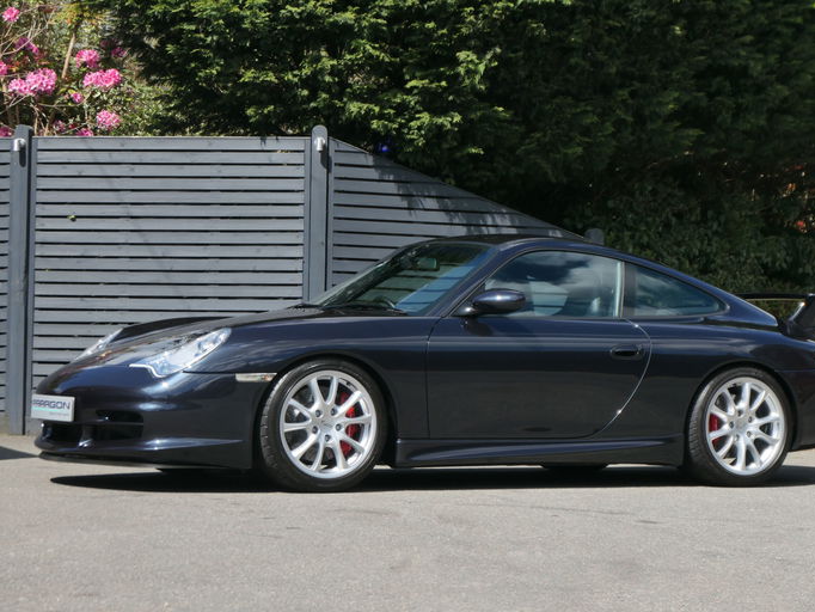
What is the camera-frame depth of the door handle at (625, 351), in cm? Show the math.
Edge pixels: (610, 351), (644, 351)
True span across the line of sight: about 16.9 cm
Apparent span = 644 - 610 = 34 px
Focal length: about 2370 px
Distance = focal length * true span / apparent span = 2370 * 16.9 / 34 = 1178.0 cm
